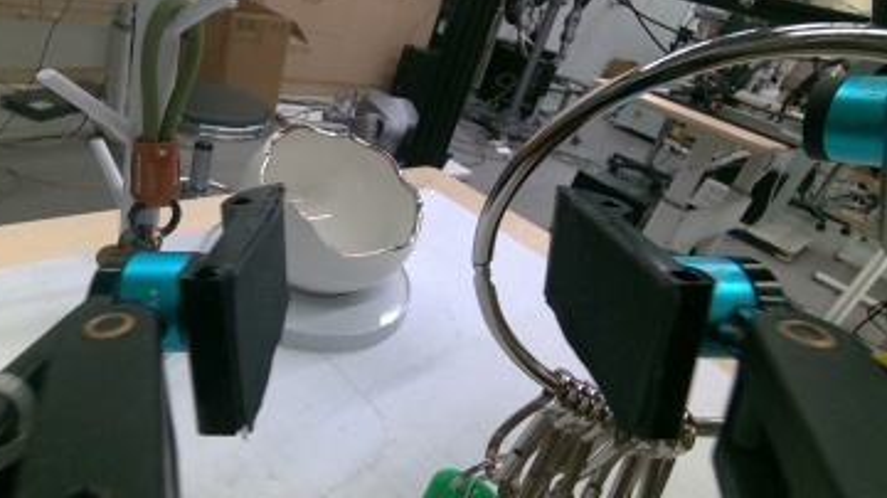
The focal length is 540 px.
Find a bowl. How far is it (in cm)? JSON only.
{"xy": [351, 200], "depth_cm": 43.8}
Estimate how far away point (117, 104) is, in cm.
194.6
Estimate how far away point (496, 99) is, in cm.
382.5
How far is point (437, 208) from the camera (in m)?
0.62
